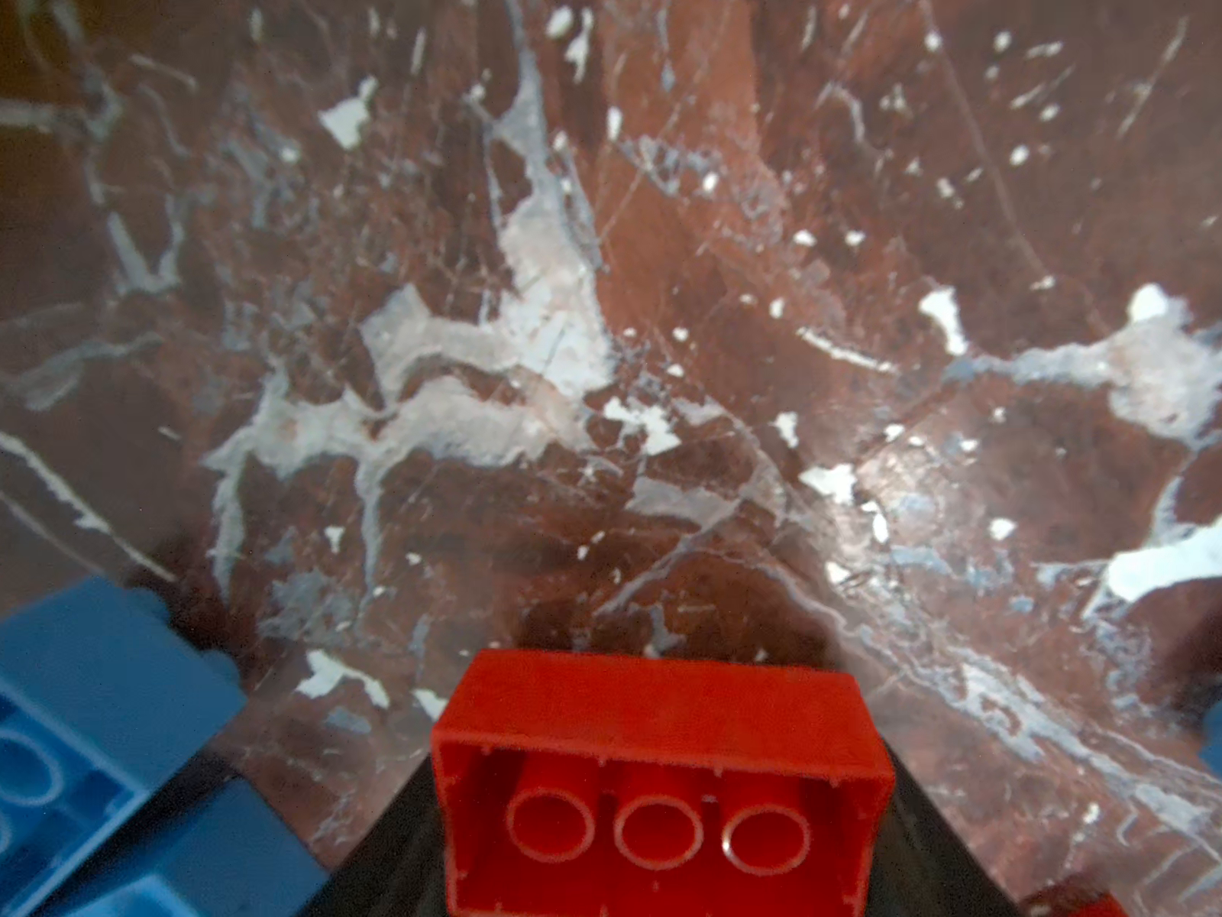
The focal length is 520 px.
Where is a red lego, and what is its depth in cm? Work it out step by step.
Location: (658, 716)
Endpoints: (435, 783), (895, 783)
Size in pixels = 895 - 435 = 460 px
Actual size ≈ 6.2 cm
Depth = focal length · actual size / size in pixels = 520 · 6.2 / 460 = 7.0 cm
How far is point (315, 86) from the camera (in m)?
0.07
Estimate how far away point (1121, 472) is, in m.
0.08
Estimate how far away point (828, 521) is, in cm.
8.6
